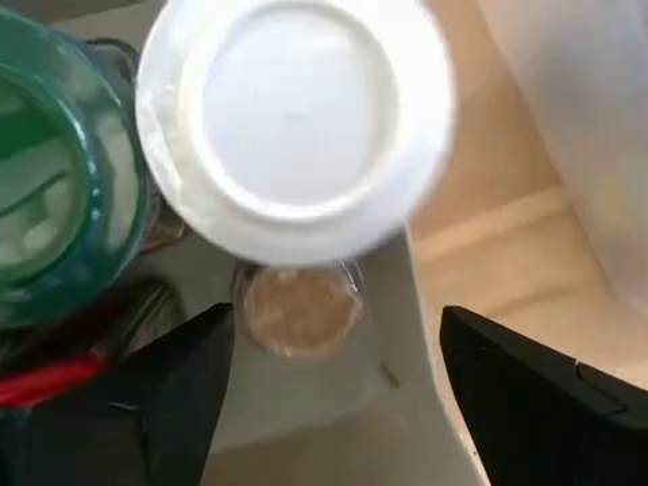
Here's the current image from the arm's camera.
Tell me the distance between the camera and point (555, 367). A rough figure will do.
From the lens, point (555, 367) is about 7cm away.

Estimate the distance between the camera and point (483, 243). A rough figure will do.
Point (483, 243) lies at roughly 19cm from the camera.

Tell me which of point (278, 282) and point (278, 380) sits nearer to the lens.
For point (278, 282) versus point (278, 380), closer to the camera is point (278, 282).

Which of point (228, 431) and point (396, 112) is the camera farther from?
When point (228, 431) and point (396, 112) are compared by camera distance, the farther is point (228, 431).

I want to know how far point (396, 112) is from point (228, 431). A rough figure will do.
Measured in 3D, the distance from point (396, 112) to point (228, 431) is 17cm.

depth from camera for point (208, 277)
A rough figure will do.
Point (208, 277) has a depth from the camera of 17cm.

Point (208, 277) and point (555, 367): distance? A rough figure will do.
The Euclidean distance from point (208, 277) to point (555, 367) measures 12cm.

